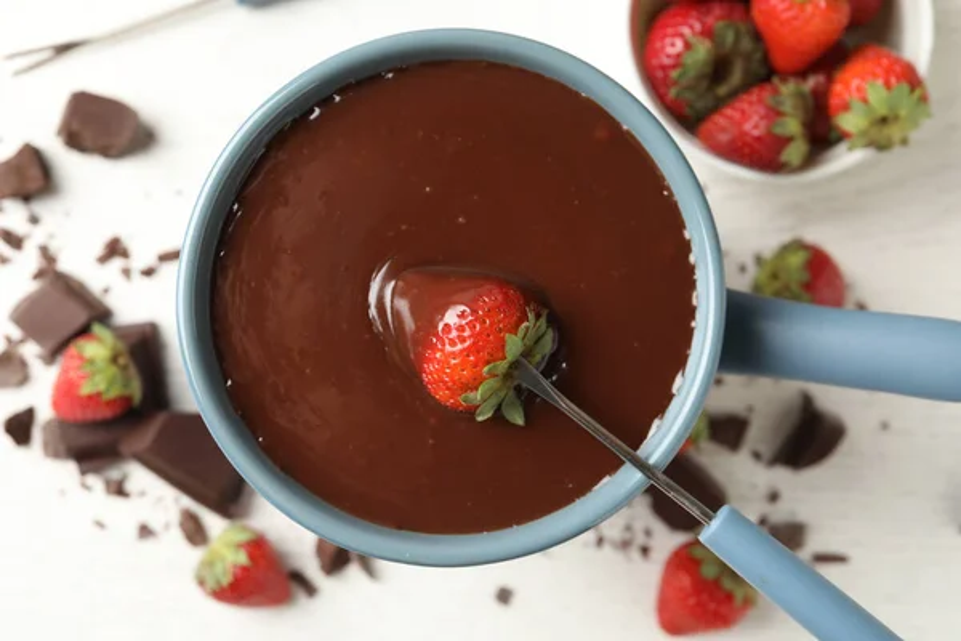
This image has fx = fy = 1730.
[INFO] farther one between the broken chocolate piece at (186, 459) and the red strawberry at (484, 351): the broken chocolate piece
[INFO] sensor-to-scattered chocolate shaving at (809, 438) distance: 56 cm
[INFO] depth of the point at (784, 60): 55 cm
[INFO] distance between the strawberry with green stem at (95, 378) and the red strawberry at (484, 351): 17 cm
[INFO] the melted chocolate range from camera: 46 cm
